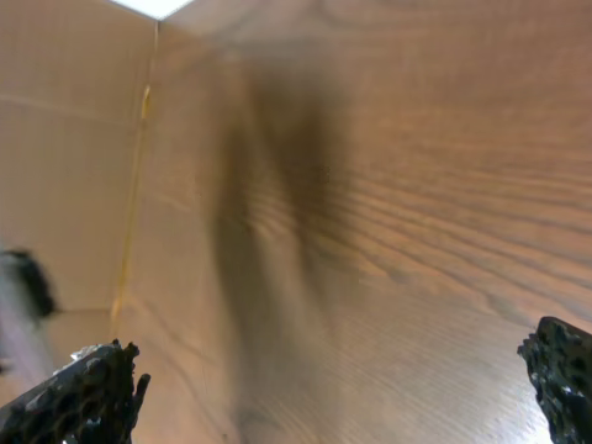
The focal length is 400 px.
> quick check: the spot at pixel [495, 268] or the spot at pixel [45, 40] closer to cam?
The spot at pixel [495, 268].
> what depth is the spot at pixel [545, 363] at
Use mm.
About 83 mm.
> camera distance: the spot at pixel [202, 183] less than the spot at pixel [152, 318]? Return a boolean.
True
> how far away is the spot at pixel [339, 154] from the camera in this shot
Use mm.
About 368 mm.
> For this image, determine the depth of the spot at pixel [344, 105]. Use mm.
About 367 mm.
